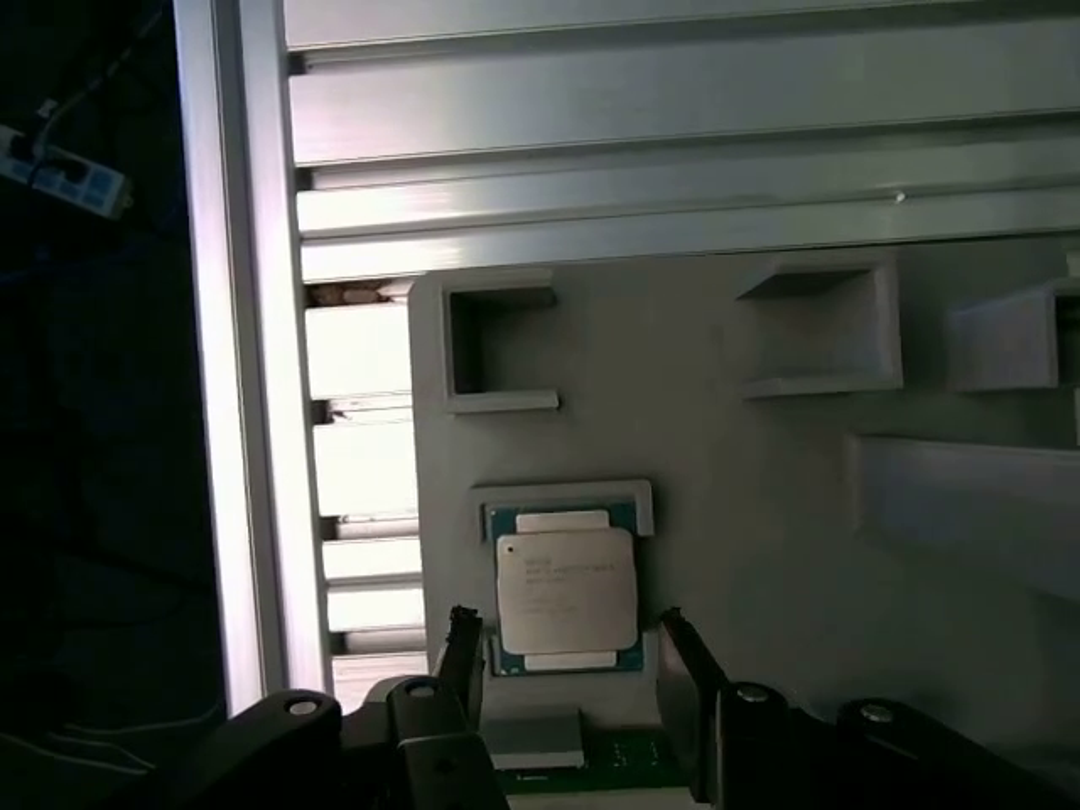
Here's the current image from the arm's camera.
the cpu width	4 centimeters
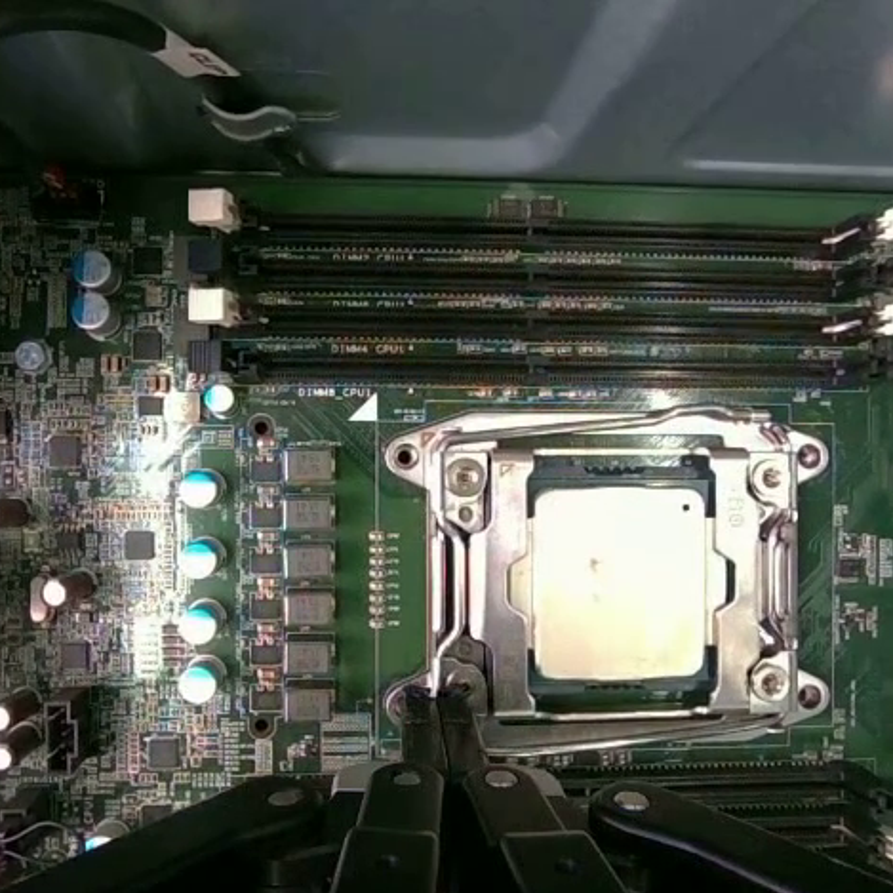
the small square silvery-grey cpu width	4 centimeters
